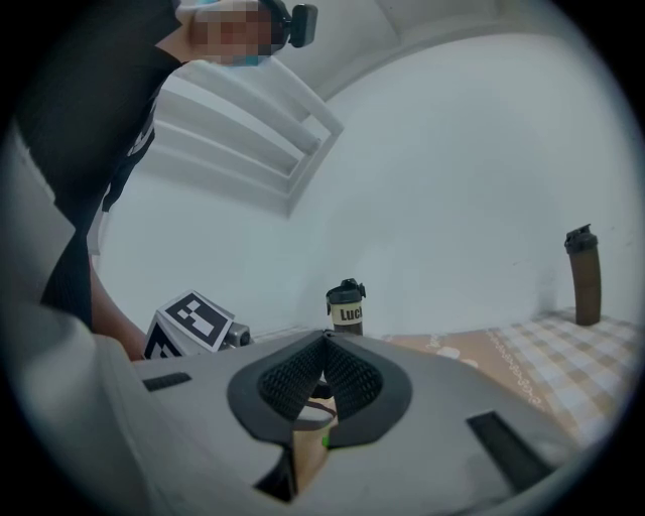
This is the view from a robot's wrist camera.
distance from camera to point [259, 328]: 721 mm
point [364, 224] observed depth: 652 mm
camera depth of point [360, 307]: 378 mm
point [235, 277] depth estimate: 685 mm
